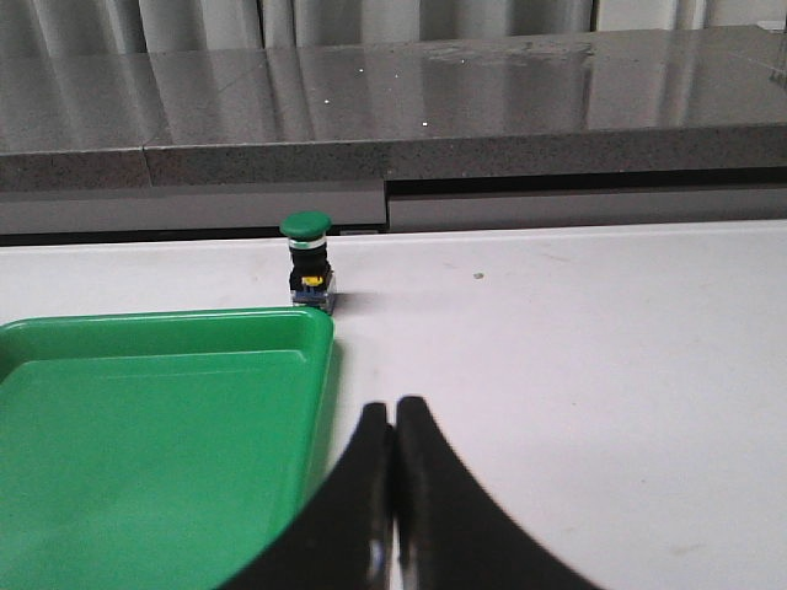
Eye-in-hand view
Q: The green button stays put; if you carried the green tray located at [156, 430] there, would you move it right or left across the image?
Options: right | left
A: right
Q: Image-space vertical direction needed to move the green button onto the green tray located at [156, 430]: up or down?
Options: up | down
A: down
